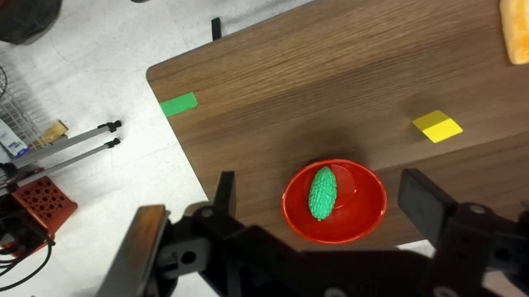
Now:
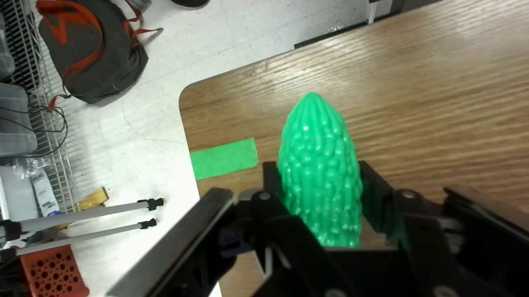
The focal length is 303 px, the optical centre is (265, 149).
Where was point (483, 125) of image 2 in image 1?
[294, 75]
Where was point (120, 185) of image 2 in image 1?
[75, 115]
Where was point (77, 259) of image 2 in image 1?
[56, 183]
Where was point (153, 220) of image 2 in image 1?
[117, 139]
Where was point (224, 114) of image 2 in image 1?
[174, 81]
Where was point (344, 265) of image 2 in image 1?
on the gripper
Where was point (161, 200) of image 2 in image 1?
[119, 122]
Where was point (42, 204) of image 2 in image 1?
[8, 146]
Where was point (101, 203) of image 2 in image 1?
[63, 134]
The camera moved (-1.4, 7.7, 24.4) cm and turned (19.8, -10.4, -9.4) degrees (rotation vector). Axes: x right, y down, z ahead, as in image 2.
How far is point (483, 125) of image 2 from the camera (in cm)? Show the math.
In image 1: (294, 75)
Lens distortion: small
With the camera's turn undone = (294, 75) rotated by (-19.8, 10.4, 9.4) degrees = (354, 191)
Shift in x = 354 − 483 = -129 px
Pixels from centre = 354 − 265 = 89 px
Depth = (focal length × move right − pixels from centre × move ahead) / shift = (303 × (-1.4) − 89 × 24.4) / (-129) = (-424.2 − 2171.6) / (-129) = -2595.8 / (-129) = 20.1 cm
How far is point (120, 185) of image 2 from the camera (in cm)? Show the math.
In image 1: (75, 115)
Lens distortion: small
With the camera's turn undone = (75, 115) rotated by (-19.8, 10.4, 9.4) degrees = (143, 195)
Shift in x = 143 − 120 = 23 px
Pixels from centre = 143 − 265 = -122 px
Depth = (focal length × move right − pixels from centre × move ahead) / shift = (303 × (-1.4) − (-122) × 24.4) / 23 = (-424.2 − (-2976.8)) / 23 = 2552.6 / 23 = 111.0 cm
